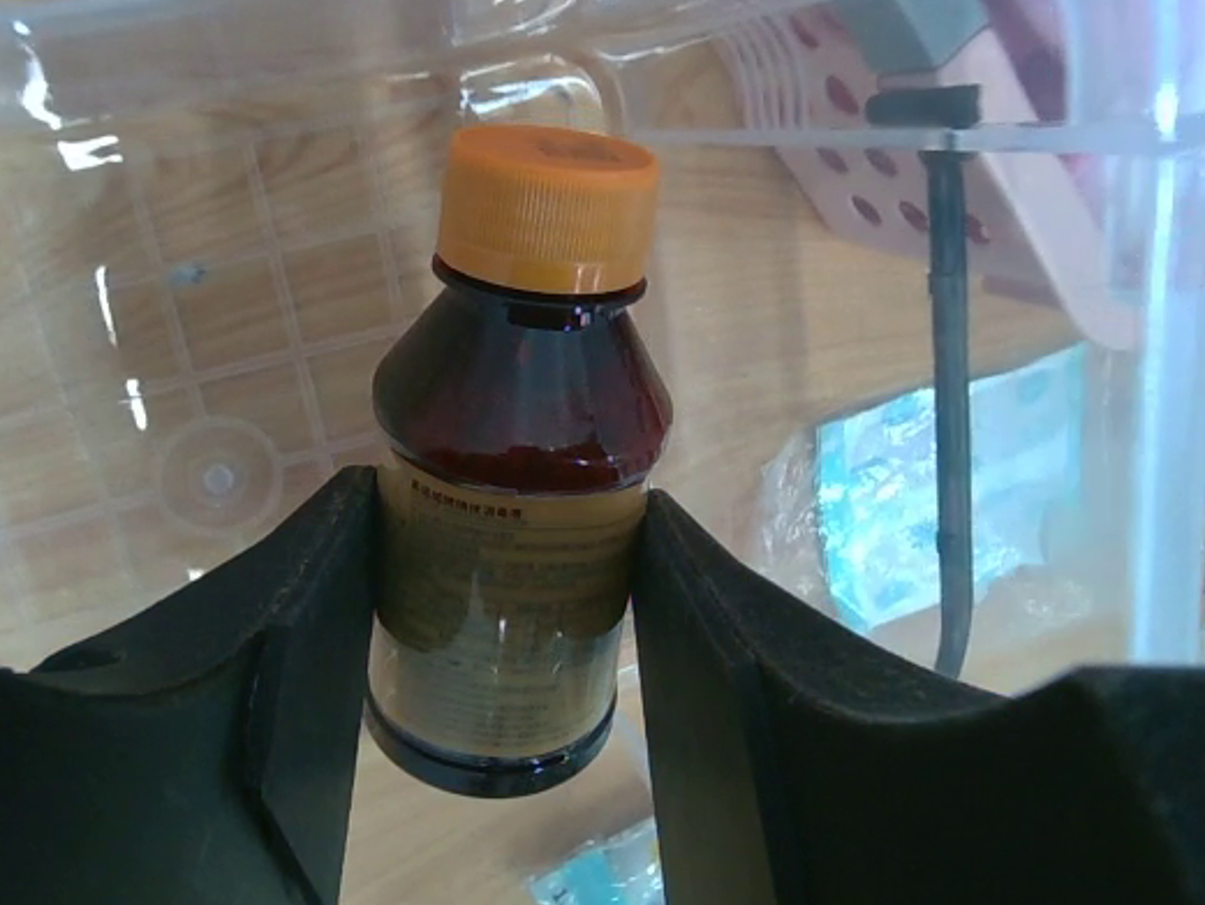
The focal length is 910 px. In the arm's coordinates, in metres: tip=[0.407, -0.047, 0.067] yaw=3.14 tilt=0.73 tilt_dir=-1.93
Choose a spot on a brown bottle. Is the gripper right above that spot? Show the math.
Brown bottle: pixel (521, 399)
Where the gripper would land: (506, 498)
Gap right in the picture ≈ -0.006 m
Gap up in the picture ≈ 0.023 m
Picture right, in the arm's axes = (cos(yaw), sin(yaw)) = (cos(3.14), sin(3.14)) = (-1.000, 0.002)
Picture up, in the arm's axes = (-sin(yaw), cos(yaw)) = (-0.002, -1.000)
Move = gap right × picture right + gap up × picture up = -0.006 × (-1.000, 0.002) + 0.023 × (-0.002, -1.000) = (0.006, -0.023) m
Goal = tip + move = (0.407, -0.047) + (0.006, -0.023) = (0.413, -0.070) m
Distance to move = √(0.006² + (-0.023)²) = 0.024 m
Lined up (within 0.02 m)? 0.024 ≥ 0.02, so no
